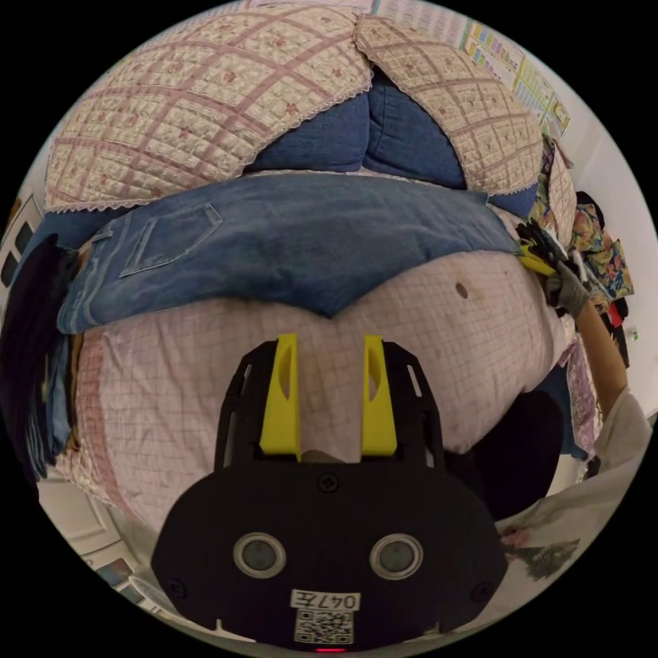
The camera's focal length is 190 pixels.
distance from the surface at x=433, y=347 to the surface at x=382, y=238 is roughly 9.3in
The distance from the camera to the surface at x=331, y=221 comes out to 13.9in.
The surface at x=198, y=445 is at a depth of 7.5in.
